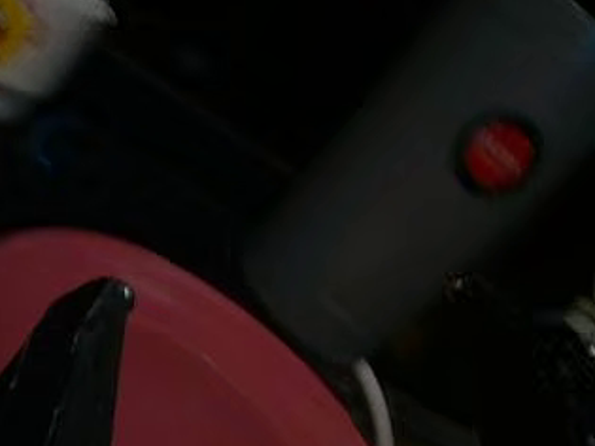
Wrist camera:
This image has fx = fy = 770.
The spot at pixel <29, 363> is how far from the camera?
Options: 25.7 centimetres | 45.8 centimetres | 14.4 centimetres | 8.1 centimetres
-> 8.1 centimetres
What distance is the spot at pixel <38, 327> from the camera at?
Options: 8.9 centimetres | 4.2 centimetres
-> 8.9 centimetres
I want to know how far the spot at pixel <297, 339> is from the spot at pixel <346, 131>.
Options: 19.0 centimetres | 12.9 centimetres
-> 12.9 centimetres
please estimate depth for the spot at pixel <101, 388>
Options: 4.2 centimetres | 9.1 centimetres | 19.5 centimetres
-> 9.1 centimetres
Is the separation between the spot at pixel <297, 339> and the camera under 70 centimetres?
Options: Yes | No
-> Yes
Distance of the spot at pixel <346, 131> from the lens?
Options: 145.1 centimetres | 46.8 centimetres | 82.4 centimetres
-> 46.8 centimetres
